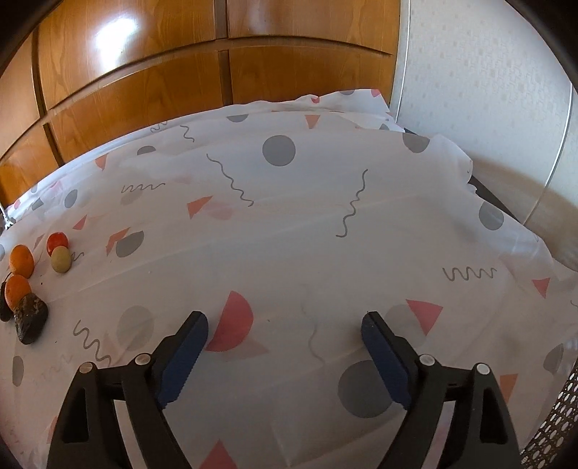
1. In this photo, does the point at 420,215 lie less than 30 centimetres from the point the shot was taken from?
Yep.
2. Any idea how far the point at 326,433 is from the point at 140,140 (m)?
0.356 metres.
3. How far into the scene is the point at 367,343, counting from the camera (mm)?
100 millimetres.
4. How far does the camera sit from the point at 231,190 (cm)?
19.8 centimetres.
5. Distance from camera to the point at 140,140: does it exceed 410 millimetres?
Nope.
